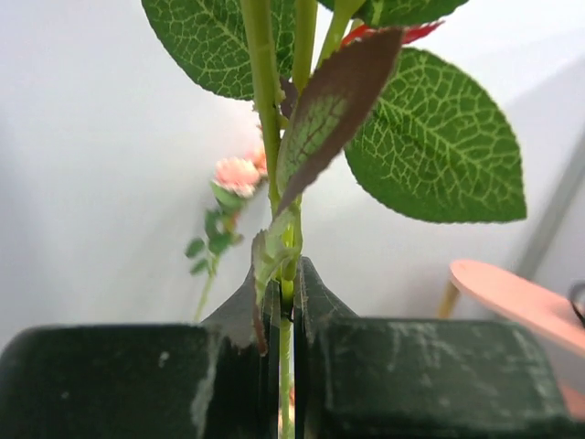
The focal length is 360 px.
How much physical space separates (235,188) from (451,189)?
0.444 meters

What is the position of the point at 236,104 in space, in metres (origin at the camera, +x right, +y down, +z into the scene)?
(-0.095, -0.194, 0.594)

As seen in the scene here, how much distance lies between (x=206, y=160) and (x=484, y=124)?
569 millimetres

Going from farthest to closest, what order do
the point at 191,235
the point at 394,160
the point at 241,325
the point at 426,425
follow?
the point at 191,235 → the point at 394,160 → the point at 241,325 → the point at 426,425

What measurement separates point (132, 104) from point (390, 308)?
692 mm

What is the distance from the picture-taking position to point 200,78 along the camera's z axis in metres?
0.110

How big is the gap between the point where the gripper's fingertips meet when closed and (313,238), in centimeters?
57.9

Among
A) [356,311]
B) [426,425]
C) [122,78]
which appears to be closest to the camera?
[426,425]

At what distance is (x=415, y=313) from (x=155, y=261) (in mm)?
619

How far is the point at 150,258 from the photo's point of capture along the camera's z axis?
65.6 cm

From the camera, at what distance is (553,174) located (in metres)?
0.814

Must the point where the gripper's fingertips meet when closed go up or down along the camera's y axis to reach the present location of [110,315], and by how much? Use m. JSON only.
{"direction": "down", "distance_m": 0.160}

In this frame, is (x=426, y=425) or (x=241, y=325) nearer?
(x=426, y=425)

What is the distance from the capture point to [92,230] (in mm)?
611

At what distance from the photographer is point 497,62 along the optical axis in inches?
26.65

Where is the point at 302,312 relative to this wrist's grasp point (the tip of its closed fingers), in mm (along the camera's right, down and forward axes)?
(5, 4, -62)

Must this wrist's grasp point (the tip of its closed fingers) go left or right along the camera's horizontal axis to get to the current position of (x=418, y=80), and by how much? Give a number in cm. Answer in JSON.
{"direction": "right", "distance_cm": 3.5}

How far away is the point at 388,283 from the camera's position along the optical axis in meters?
0.825

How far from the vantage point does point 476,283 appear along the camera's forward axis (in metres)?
0.633

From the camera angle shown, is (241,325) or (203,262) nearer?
(241,325)

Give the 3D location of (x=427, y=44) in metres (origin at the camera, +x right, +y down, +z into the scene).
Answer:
(0.238, -0.314, 0.632)

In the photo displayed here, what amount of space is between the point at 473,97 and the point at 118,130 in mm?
582

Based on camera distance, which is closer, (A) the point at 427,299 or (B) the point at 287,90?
(B) the point at 287,90

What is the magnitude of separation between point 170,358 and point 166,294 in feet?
2.341

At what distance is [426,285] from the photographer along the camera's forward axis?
2.812ft

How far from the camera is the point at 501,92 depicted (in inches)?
27.68

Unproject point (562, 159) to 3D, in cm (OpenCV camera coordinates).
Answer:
(61.0, -14.0, 80.3)
